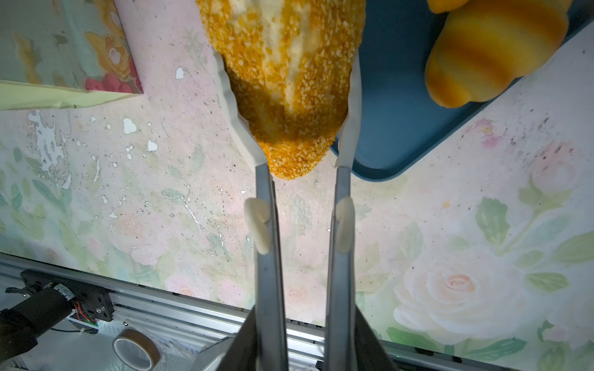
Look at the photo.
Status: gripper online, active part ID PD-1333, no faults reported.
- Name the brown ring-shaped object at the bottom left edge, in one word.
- Tape
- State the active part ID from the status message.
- It's PD-1333.
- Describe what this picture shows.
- A gripper holds a crumb-coated, bread-like item above a floral-patterned surface, with a blue tray holding a striped yellow-orange bun beside it and a patterned box at the upper left.
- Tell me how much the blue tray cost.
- I can't tell the tray's price from a photo.
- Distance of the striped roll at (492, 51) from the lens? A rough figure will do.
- ~13 cm
